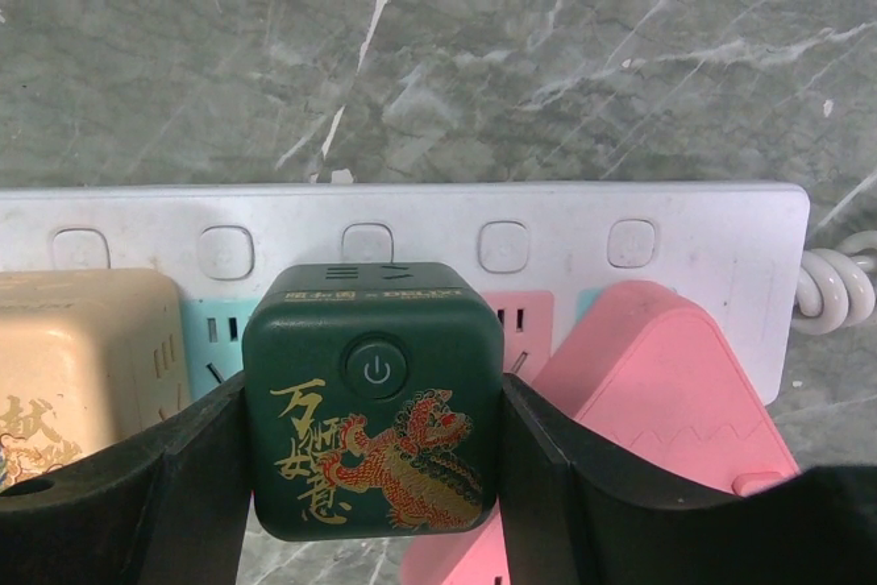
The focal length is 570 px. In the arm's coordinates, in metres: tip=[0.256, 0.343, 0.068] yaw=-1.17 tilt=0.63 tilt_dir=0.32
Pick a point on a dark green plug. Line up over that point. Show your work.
Dark green plug: at (370, 343)
Where the gripper would land: (380, 385)
Offset right in the picture ≈ -0.002 m
Offset up in the picture ≈ 0.018 m
Picture right, in the arm's axes = (cos(yaw), sin(yaw)) = (cos(-1.17), sin(-1.17)) = (0.390, -0.921)
Picture up, in the arm's axes = (-sin(yaw), cos(yaw)) = (0.921, 0.390)
Move = offset right * picture right + offset up * picture up = -0.002 * (0.390, -0.921) + 0.018 * (0.921, 0.390) = (0.016, 0.009) m
Target = tip + move = (0.256, 0.343) + (0.016, 0.009) = (0.272, 0.352) m
Distance to move = sqrt(0.016^2 + 0.009^2) = 0.018 m
Lined up already (within 0.02 m)? 0.018 < 0.02, so yes
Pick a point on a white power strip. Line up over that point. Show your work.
White power strip: at (565, 237)
Where the gripper would land: (380, 385)
Offset right in the picture ≈ 0.059 m
Offset up in the picture ≈ 0.034 m
Picture right, in the arm's axes = (cos(yaw), sin(yaw)) = (cos(-1.17), sin(-1.17)) = (0.390, -0.921)
Picture up, in the arm's axes = (-sin(yaw), cos(yaw)) = (0.921, 0.390)
Move = offset right * picture right + offset up * picture up = 0.059 * (0.390, -0.921) + 0.034 * (0.921, 0.390) = (0.054, -0.041) m
Target = tip + move = (0.256, 0.343) + (0.054, -0.041) = (0.310, 0.302) m
Distance to move = sqrt(0.054^2 + (-0.041)^2) = 0.068 m
Lined up already (within 0.02 m)? 0.068 >= 0.02, so no
